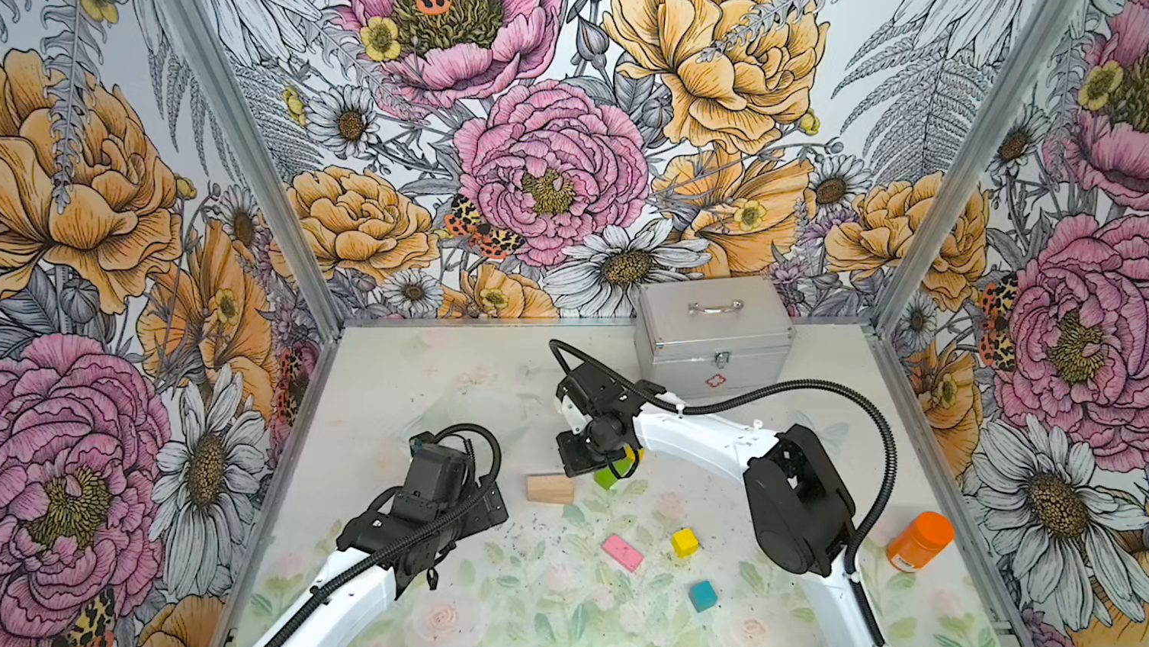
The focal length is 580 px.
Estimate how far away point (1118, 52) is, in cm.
73.0
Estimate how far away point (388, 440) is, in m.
1.05
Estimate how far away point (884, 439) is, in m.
0.56
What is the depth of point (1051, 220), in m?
0.83
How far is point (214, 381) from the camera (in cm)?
89.0
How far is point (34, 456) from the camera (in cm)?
59.4
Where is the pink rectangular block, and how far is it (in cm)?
(630, 558), 90.6 cm
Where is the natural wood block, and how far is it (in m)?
(537, 487), 0.949 m
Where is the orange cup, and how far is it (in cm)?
(919, 542), 83.1 cm
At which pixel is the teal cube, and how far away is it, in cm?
(703, 594), 86.8 cm
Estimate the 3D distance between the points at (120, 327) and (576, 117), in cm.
70.2
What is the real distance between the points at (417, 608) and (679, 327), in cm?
61.9
